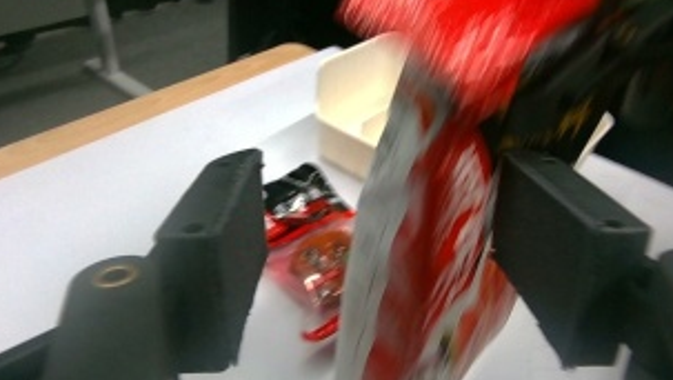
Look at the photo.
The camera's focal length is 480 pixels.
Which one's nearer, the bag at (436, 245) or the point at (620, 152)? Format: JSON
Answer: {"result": "bag at (436, 245)"}
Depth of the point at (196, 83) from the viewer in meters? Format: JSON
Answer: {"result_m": 0.592}
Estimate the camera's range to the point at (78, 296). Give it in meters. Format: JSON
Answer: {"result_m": 0.069}
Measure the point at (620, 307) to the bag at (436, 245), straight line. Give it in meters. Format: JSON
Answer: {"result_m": 0.061}
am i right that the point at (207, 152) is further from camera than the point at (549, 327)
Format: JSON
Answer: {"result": true}
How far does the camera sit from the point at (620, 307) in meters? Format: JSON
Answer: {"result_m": 0.077}
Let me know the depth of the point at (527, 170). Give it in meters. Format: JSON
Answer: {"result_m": 0.095}
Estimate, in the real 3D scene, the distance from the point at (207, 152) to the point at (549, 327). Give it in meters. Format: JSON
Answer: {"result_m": 0.420}
